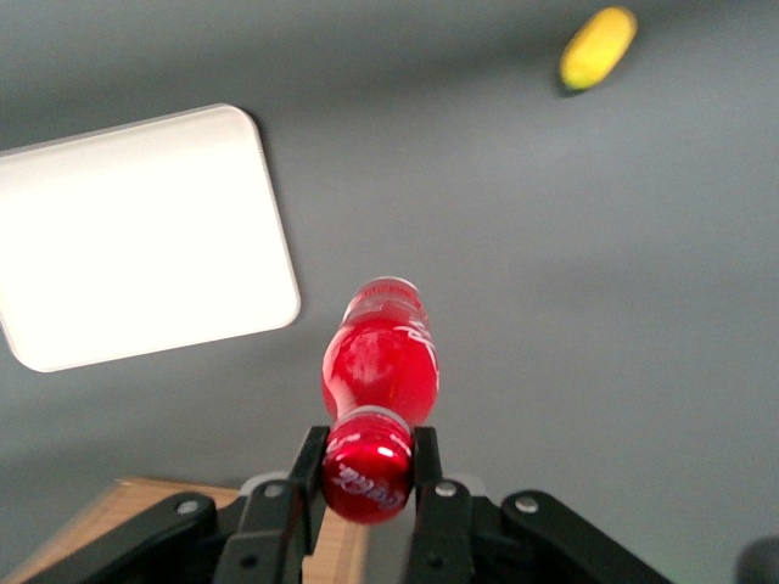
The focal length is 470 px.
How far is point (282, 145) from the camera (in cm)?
52.8
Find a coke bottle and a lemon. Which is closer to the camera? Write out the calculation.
Coke bottle: pixel (380, 355), depth ≈ 17.6 cm
Lemon: pixel (597, 46), depth ≈ 45.2 cm
Depths: 17.6 < 45.2
Closer to the camera: coke bottle
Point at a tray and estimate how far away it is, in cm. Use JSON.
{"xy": [135, 237], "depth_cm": 55.0}
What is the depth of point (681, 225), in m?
0.540
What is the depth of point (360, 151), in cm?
52.8
